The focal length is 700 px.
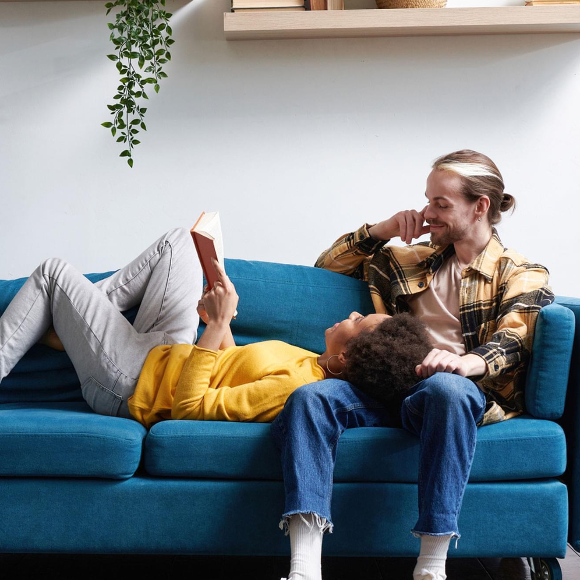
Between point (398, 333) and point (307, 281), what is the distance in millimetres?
614

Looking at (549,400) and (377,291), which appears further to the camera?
(377,291)

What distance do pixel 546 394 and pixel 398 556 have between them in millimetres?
530

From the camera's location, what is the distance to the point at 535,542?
1.63 metres

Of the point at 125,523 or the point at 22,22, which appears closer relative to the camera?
the point at 125,523

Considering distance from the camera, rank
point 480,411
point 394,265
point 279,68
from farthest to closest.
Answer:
1. point 279,68
2. point 394,265
3. point 480,411

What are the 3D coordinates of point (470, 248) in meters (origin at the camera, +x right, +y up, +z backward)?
(0.54, 0.12, -2.08)

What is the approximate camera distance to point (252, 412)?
167 centimetres

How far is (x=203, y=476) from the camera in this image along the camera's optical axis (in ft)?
5.37

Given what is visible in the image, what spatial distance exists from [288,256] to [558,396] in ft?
4.14

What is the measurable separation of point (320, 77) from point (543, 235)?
1042 mm

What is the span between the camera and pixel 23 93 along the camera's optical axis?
8.70ft

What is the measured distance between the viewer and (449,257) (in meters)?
2.15

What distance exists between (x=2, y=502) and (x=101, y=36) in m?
1.78

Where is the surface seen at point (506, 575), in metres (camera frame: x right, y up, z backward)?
(0.56, -0.74, -1.79)

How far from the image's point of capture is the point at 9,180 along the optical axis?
268 centimetres

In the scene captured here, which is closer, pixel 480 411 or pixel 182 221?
pixel 480 411

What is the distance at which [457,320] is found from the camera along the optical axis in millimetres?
2006

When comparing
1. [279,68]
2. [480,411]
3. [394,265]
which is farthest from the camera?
[279,68]

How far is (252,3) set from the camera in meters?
2.49

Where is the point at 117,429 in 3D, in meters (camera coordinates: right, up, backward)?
(-0.40, -0.33, -1.62)

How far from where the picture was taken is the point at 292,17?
2477 millimetres

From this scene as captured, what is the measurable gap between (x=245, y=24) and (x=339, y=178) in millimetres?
649
